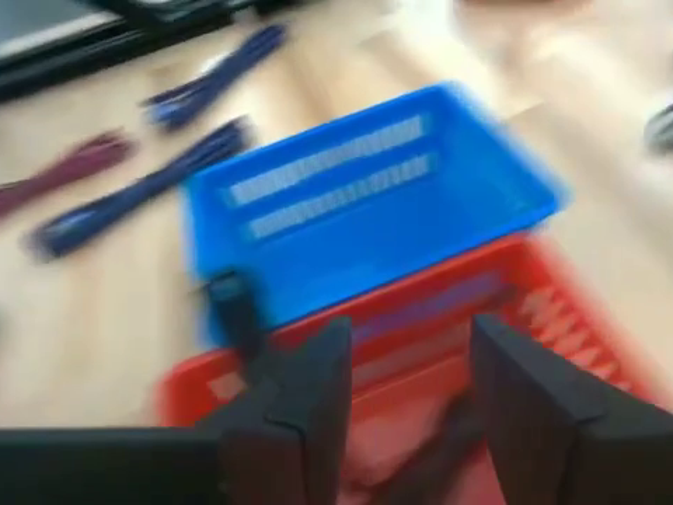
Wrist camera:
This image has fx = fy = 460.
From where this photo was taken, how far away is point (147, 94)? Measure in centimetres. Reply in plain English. The estimated depth of point (147, 94) from the camera is 44.4 centimetres.
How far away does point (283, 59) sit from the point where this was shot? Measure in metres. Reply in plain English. Point (283, 59) has a depth from the camera of 0.429 metres.
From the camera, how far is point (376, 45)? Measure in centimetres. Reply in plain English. The estimated depth of point (376, 45) from the camera is 41.0 centimetres.
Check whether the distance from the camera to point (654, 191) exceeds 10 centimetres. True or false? True.
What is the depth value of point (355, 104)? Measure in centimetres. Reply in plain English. From where the picture was taken, point (355, 104) is about 35.8 centimetres away.
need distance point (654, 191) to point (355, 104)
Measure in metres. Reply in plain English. Point (654, 191) and point (355, 104) sit about 0.217 metres from each other.
